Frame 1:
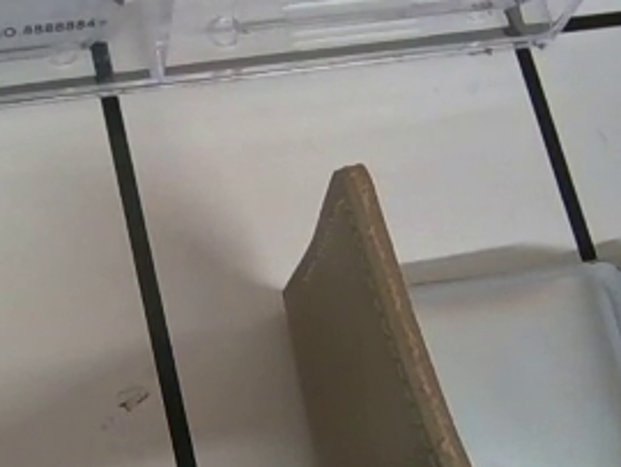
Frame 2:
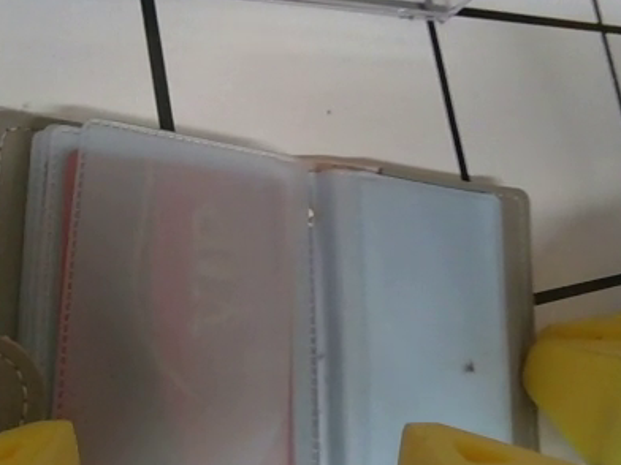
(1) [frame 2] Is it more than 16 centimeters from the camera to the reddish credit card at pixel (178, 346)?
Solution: No
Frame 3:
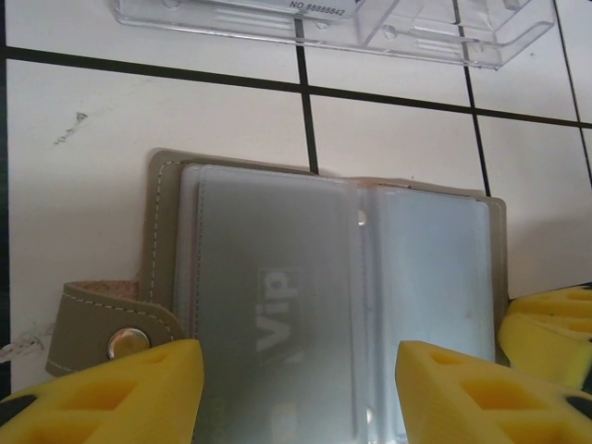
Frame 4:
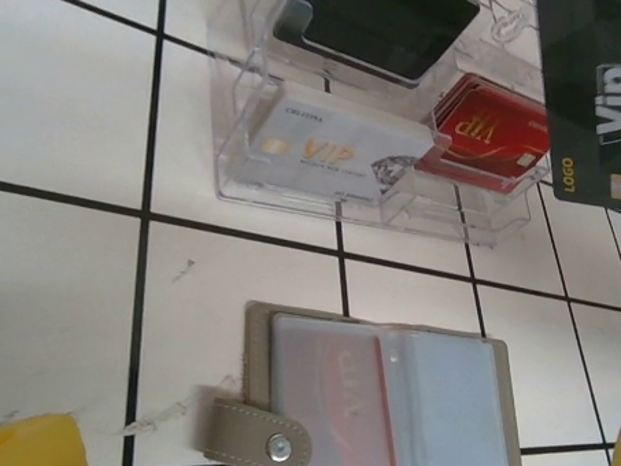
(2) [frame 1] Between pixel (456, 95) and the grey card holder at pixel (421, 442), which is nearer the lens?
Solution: The grey card holder at pixel (421, 442)
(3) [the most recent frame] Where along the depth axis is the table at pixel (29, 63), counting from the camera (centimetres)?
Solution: 22.8 centimeters
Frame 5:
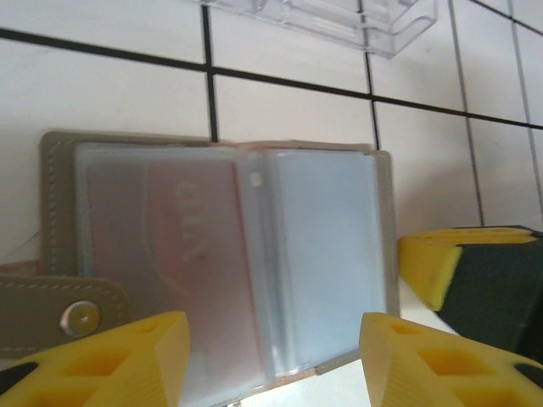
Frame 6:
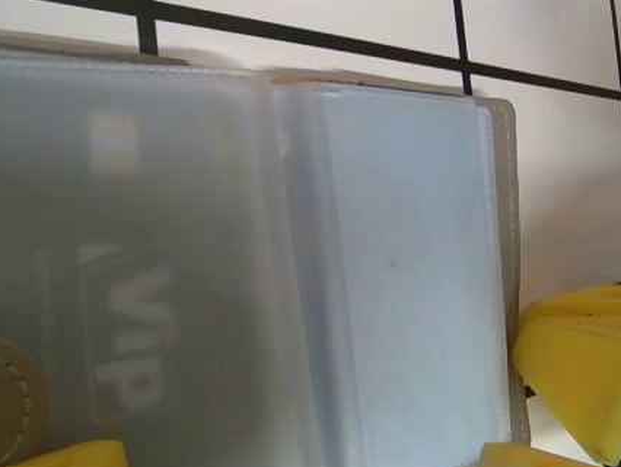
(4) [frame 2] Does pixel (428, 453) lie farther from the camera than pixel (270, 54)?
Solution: No
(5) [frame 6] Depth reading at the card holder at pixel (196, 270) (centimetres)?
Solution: 10.6 centimeters
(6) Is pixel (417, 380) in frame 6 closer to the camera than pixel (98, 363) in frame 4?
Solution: Yes
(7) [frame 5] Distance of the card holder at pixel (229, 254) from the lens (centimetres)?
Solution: 13.0 centimeters
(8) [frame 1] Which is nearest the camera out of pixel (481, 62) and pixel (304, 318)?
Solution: Pixel (304, 318)
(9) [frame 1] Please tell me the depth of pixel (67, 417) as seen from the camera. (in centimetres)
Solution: 17.1 centimeters
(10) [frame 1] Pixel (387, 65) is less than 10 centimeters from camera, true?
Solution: No
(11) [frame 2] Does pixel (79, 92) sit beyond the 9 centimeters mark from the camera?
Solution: Yes
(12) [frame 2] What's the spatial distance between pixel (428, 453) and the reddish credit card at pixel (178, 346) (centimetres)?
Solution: 6.2 centimeters
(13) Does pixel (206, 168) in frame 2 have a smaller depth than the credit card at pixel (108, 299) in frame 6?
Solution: No
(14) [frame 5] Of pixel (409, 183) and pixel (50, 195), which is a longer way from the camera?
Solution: Pixel (409, 183)
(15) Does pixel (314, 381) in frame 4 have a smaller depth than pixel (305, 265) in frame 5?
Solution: No
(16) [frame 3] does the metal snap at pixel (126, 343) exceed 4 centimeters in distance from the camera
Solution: Yes
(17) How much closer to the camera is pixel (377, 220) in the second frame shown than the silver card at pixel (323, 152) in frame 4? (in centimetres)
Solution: 8.8 centimeters
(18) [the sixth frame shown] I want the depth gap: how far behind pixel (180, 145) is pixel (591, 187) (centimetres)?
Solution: 10.4 centimeters
